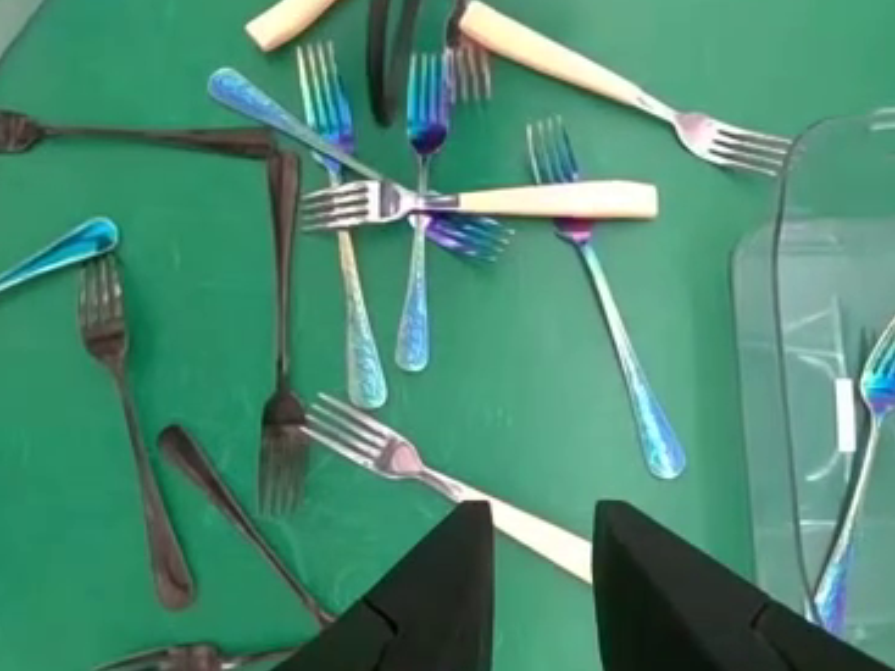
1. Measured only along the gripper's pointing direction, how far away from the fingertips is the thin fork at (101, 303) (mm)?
346
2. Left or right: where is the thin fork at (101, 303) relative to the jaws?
left
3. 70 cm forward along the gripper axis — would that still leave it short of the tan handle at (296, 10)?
no
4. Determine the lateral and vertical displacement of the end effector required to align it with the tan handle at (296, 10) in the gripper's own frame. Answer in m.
0.106 left, 0.108 up
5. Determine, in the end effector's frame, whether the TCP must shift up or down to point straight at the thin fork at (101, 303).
down
